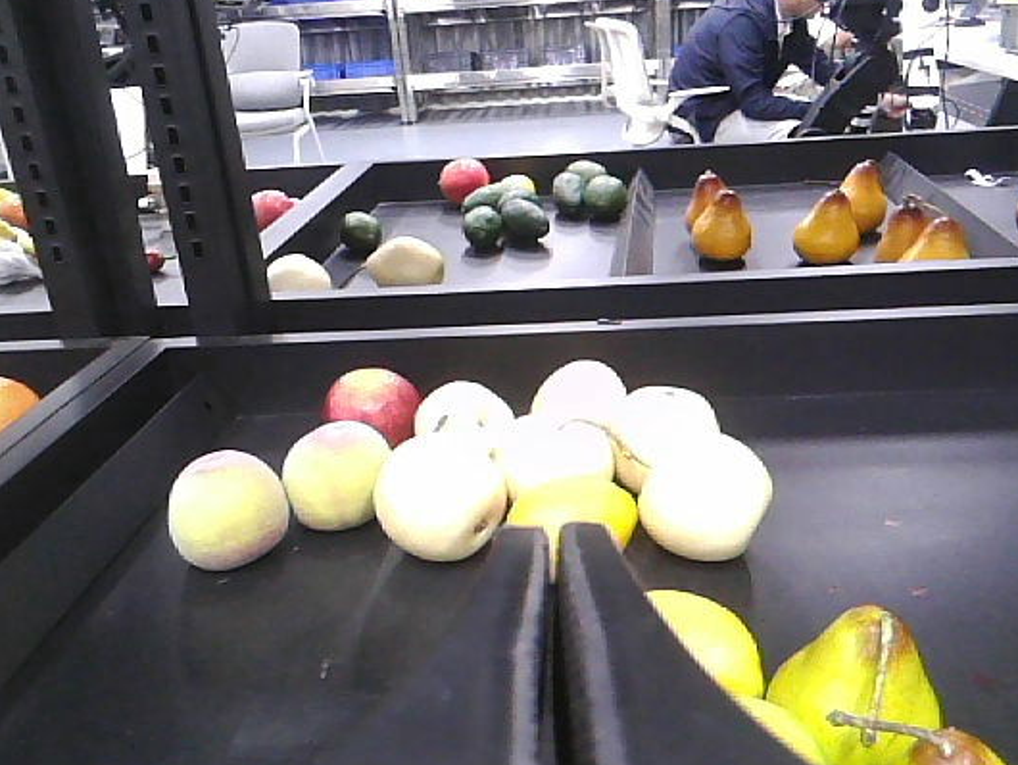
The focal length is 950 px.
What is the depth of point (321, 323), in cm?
93.8
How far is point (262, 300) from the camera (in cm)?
91.4
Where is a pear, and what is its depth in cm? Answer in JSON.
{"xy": [824, 237], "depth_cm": 112.9}
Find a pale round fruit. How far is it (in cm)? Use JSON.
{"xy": [227, 496], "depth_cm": 61.6}
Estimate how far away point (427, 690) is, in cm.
7.9
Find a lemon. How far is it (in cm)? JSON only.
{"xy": [713, 635], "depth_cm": 45.5}
